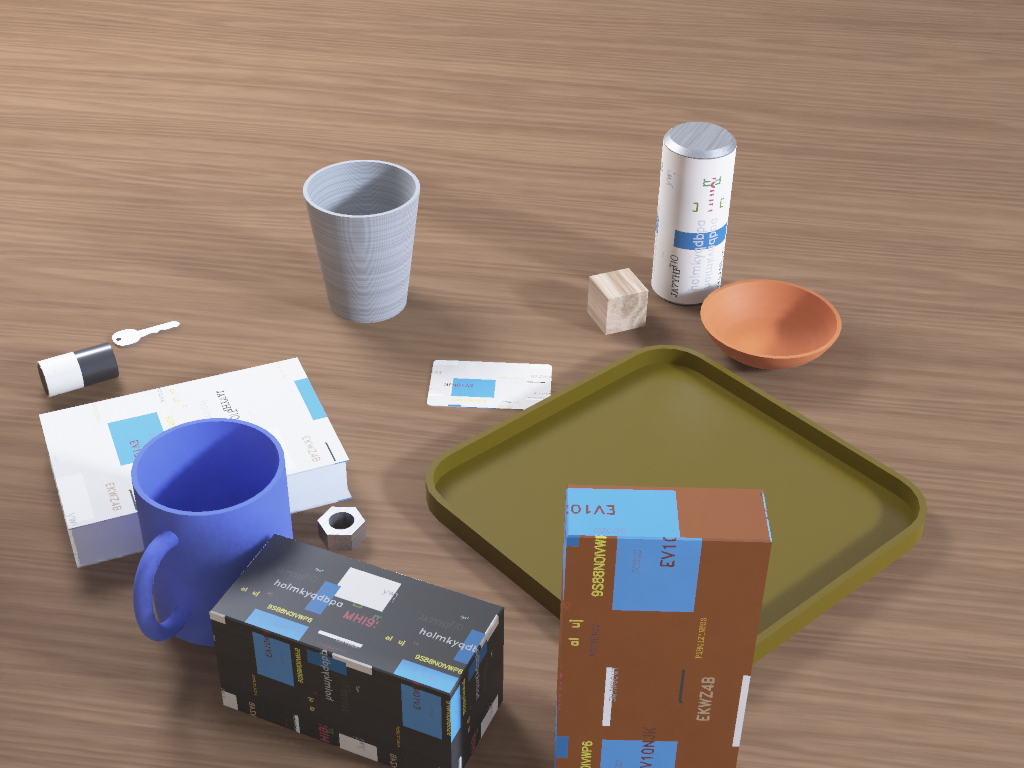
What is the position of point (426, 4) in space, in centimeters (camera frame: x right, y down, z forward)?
(-9.2, -41.0, 160.1)

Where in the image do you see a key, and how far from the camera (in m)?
[136, 336], 1.094 m

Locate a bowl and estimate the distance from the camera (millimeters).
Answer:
[770, 323], 1115 millimeters

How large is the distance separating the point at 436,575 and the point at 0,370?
0.380 meters

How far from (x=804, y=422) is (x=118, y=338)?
19.66 inches

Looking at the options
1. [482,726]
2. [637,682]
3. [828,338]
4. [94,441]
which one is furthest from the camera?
[828,338]

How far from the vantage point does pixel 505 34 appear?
154.1cm

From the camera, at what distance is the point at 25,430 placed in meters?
1.008

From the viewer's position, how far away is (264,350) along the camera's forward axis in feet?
3.565

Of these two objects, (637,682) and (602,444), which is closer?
(637,682)

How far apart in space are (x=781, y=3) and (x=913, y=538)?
86.4 cm

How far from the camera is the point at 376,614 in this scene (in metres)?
0.773

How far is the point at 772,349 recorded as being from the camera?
1.089m

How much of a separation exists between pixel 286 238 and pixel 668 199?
0.323 m

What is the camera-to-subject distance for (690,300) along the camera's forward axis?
1132mm

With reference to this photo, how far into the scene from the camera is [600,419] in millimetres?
1021

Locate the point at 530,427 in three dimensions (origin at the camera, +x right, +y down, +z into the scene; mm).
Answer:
(13, 30, 1013)

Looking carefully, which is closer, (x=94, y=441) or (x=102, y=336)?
(x=94, y=441)

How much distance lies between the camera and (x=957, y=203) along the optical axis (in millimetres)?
1272
